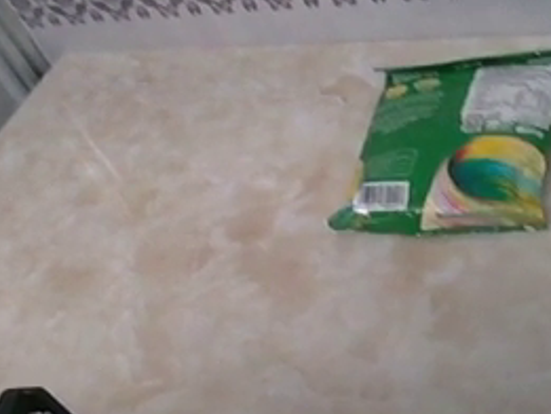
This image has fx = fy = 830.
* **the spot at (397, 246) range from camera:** 52.6 centimetres
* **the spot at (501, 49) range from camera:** 62.0 centimetres
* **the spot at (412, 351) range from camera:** 46.5 centimetres
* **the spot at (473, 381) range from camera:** 43.7 centimetres
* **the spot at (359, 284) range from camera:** 51.7 centimetres
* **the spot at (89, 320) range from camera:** 59.0 centimetres
